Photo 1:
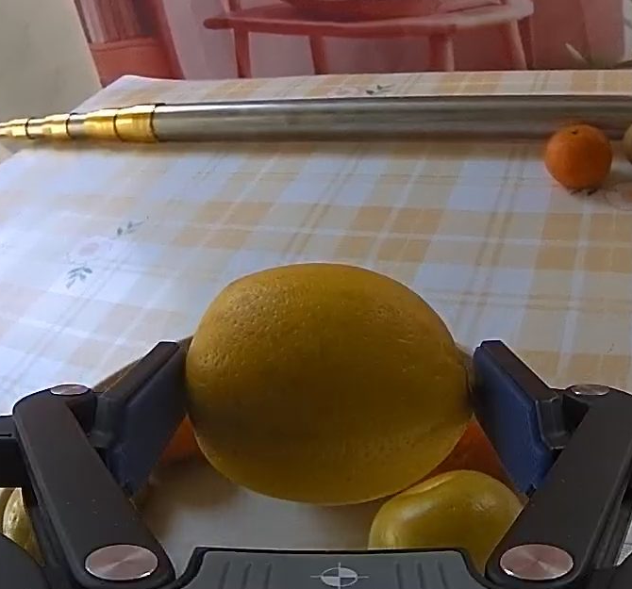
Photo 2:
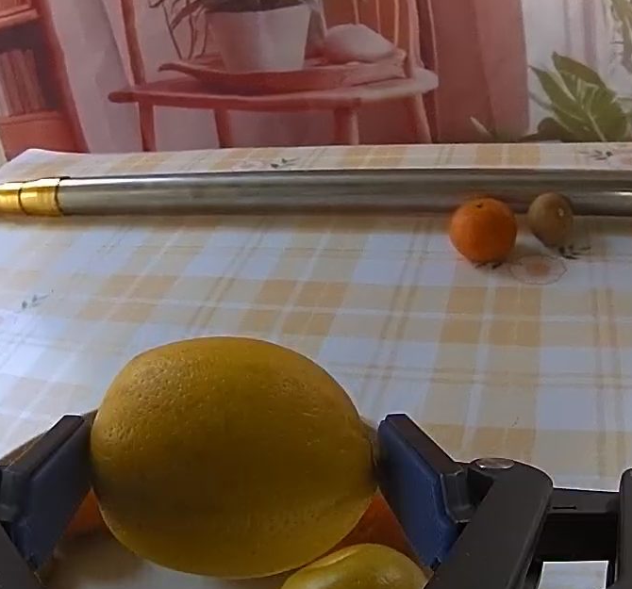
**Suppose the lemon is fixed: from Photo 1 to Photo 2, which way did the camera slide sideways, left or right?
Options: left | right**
right

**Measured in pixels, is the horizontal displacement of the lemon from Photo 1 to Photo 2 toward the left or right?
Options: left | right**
left

